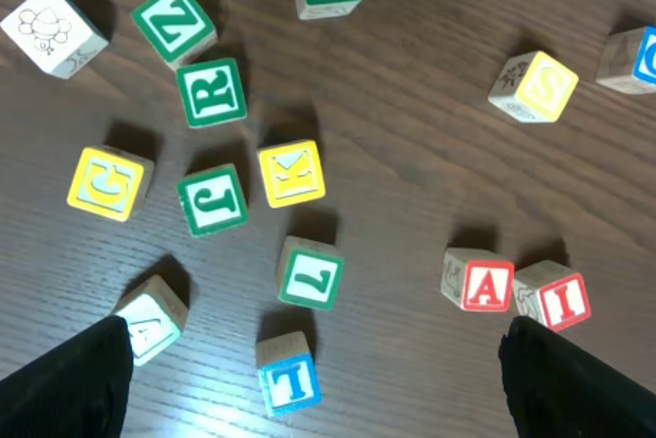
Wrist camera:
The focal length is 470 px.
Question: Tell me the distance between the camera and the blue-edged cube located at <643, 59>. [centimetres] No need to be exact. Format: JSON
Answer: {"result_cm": 26}

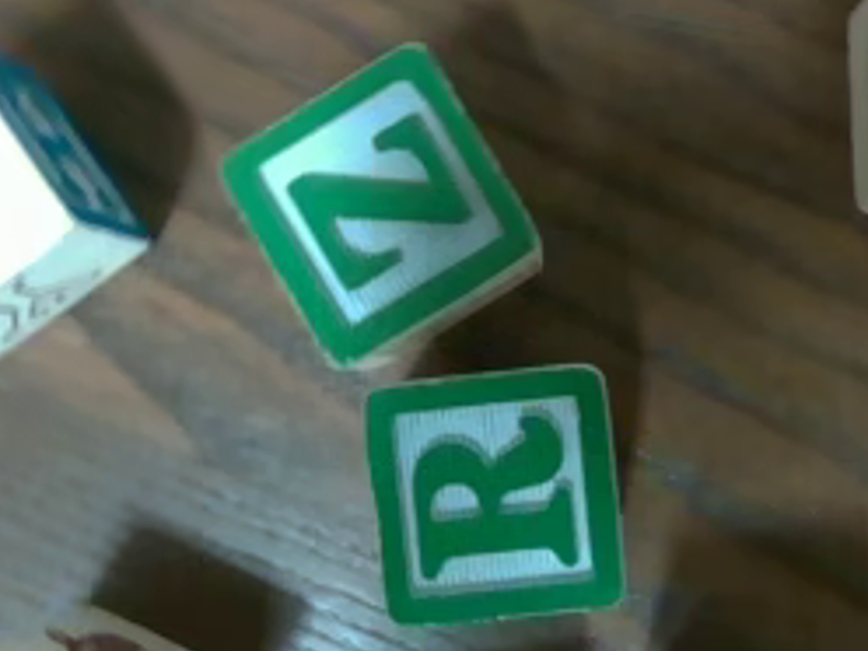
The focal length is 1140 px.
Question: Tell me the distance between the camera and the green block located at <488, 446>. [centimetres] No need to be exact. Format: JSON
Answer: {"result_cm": 14}

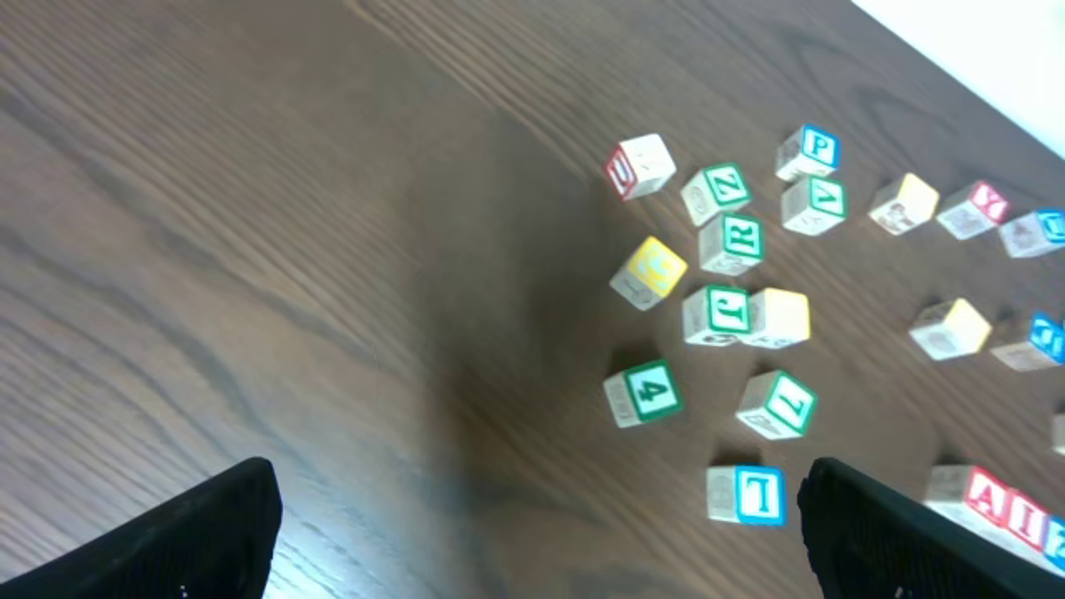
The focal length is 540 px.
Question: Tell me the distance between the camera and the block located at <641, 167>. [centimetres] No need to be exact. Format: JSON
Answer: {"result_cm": 35}

